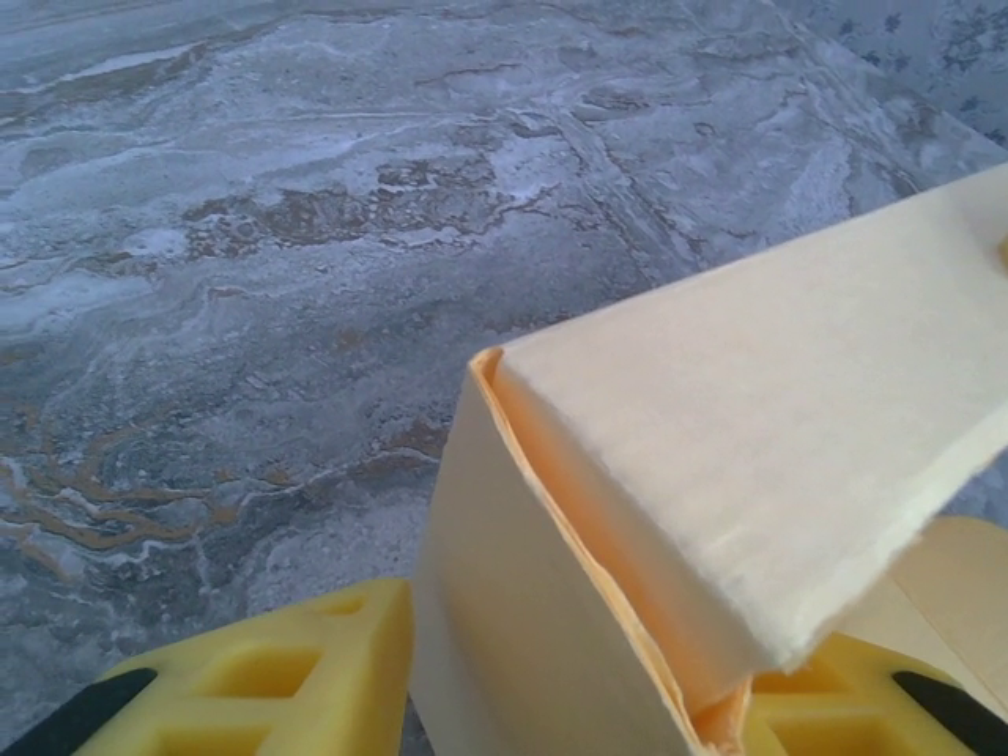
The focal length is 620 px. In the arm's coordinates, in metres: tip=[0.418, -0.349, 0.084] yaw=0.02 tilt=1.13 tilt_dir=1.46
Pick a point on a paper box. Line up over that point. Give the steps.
Paper box: pixel (756, 410)
Where the gripper would land: (520, 611)
Gap right in the image ~ 0.014 m
Gap up in the image ~ 0.011 m
Image right, in the arm's axes = (cos(yaw), sin(yaw)) = (cos(0.02), sin(0.02)) = (1.000, 0.020)
Image up, in the arm's axes = (-sin(yaw), cos(yaw)) = (-0.020, 1.000)
Move = gap right * image right + gap up * image up = 0.014 * (1.000, 0.020) + 0.011 * (-0.020, 1.000) = (0.014, 0.011) m
Goal = tip + move = (0.418, -0.349) + (0.014, 0.011) = (0.432, -0.338) m
Distance to move = sqrt(0.014**2 + 0.011**2) = 0.018 m
Lined up already (within 0.02 m)? 0.018 < 0.02, so yes
